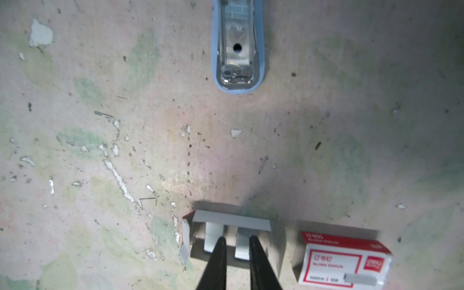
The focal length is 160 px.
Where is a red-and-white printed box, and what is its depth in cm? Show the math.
Position in the image: (344, 263)
Edge pixels: (304, 258), (389, 269)
Apparent span = sqrt((389 - 304)^2 + (269 - 258)^2) = 86 px
True span ≈ 5.2 cm
Depth = focal length * true span / apparent span = 160 * 5.2 / 86 = 9.7 cm
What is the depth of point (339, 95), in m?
0.092
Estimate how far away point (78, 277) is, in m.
0.137
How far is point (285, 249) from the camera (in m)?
0.116
